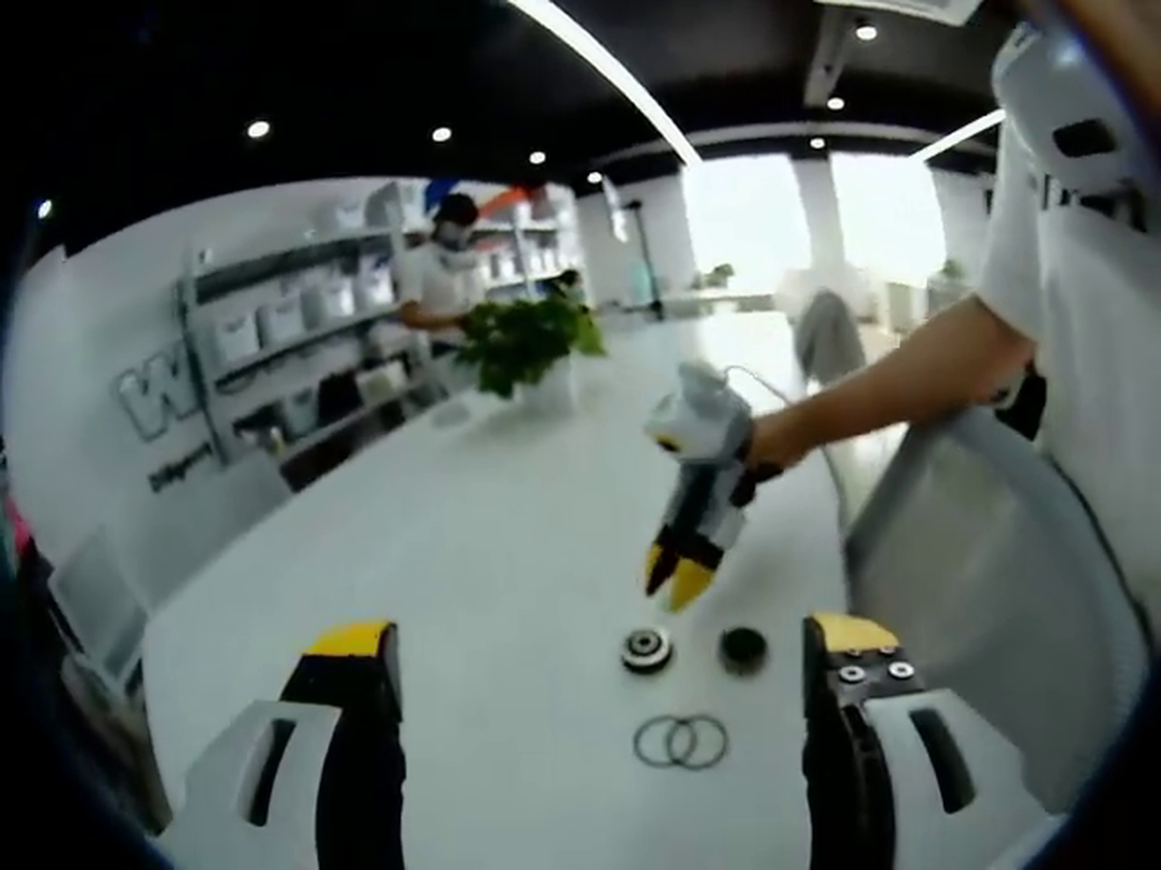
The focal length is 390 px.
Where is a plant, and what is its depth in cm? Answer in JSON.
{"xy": [517, 339], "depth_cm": 82.8}
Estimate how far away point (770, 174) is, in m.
3.742
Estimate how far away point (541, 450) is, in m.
0.748
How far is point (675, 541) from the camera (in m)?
0.331
